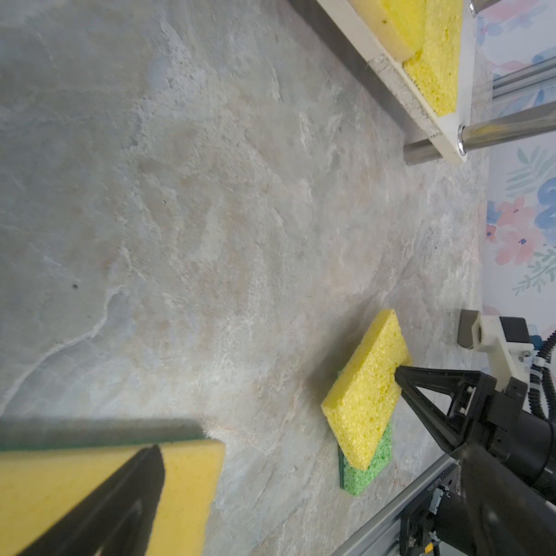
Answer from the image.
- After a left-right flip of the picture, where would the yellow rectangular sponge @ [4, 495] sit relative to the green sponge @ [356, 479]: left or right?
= right
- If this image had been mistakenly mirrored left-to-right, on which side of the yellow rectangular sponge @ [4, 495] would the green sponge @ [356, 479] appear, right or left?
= left
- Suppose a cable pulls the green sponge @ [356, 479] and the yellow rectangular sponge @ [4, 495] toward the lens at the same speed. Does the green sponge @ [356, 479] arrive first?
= no
